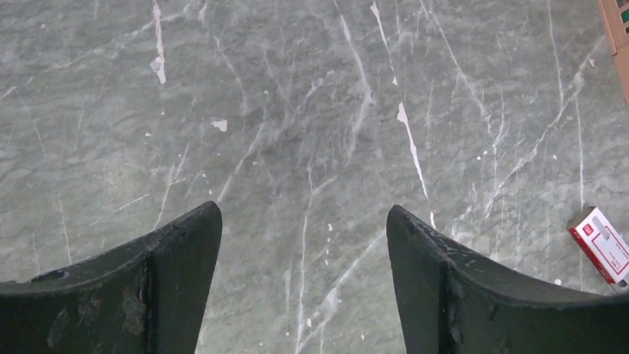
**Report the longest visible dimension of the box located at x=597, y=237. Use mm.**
close to 73mm

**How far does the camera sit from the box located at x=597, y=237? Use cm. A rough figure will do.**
Maybe 37cm.

